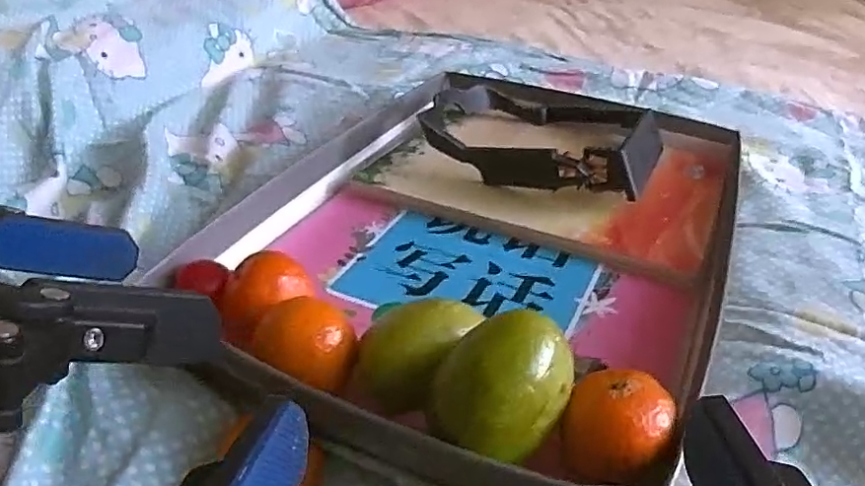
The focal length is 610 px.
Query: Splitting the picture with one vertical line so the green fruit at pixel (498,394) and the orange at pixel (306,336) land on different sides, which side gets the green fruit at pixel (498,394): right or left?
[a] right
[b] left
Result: a
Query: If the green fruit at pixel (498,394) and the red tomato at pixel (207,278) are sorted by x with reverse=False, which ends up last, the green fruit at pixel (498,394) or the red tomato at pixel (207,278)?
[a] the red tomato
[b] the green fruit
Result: b
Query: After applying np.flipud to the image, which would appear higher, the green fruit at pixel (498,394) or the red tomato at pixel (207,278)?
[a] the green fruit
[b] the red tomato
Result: a
